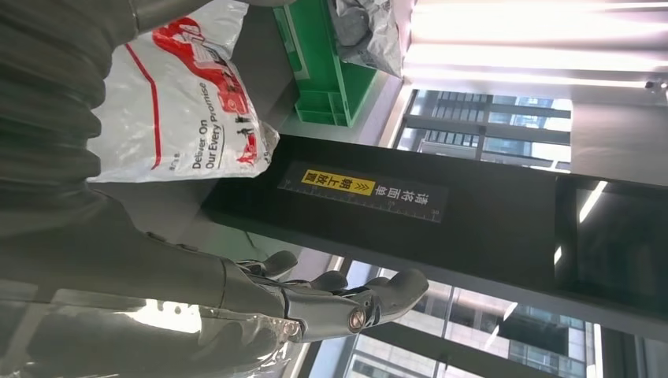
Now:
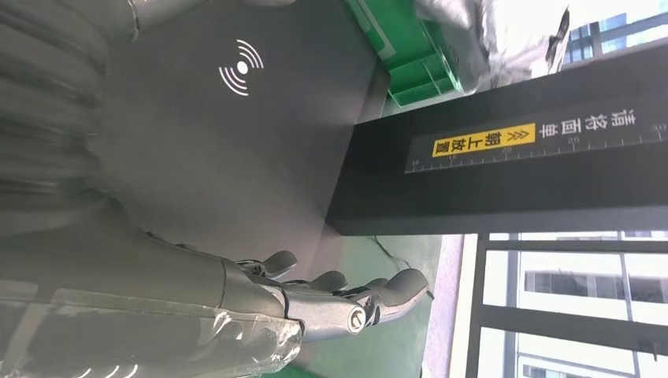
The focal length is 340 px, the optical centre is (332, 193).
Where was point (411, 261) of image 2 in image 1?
hidden
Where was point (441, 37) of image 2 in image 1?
[347, 82]
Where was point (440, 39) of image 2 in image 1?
[346, 83]
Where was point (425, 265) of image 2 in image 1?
hidden
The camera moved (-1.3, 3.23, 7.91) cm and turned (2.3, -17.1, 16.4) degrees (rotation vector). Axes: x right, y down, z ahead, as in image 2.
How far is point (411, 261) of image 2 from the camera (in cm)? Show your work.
Same point in image 1: hidden, so can't triangulate
Depth by eye: about 63.0 cm
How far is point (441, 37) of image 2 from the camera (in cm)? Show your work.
Same point in image 1: (347, 82)
Lens distortion: small
Corrected for the turn = (347, 82) rotated by (-2.3, 17.1, -16.4) degrees = (419, 78)
Disparity in y = 78 - 37 = 41 px
Pixels from centre = 78 - 193 = -115 px
Depth = (focal length * move down - pixels from centre * move ahead) / disparity = (340 * 3.23 - (-115) * 7.91) / 41 = (1098.2 - (-909.65)) / 41 = 2007.85 / 41 = 49.0 cm
